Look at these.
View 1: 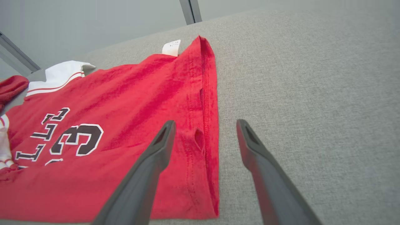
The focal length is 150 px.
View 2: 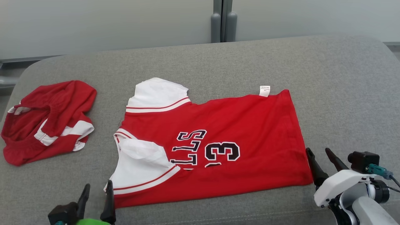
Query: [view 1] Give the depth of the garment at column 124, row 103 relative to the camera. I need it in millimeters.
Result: 219 mm
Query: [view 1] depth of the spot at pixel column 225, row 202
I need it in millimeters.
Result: 132 mm
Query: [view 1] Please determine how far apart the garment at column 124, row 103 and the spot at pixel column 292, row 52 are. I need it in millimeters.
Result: 248 mm
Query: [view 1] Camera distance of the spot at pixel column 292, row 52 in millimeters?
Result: 217 mm
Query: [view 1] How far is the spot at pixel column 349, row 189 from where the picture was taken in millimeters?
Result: 114 mm
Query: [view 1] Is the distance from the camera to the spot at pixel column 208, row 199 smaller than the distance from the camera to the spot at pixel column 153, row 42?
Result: yes
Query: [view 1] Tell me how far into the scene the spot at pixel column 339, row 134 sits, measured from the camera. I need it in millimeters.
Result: 138 mm
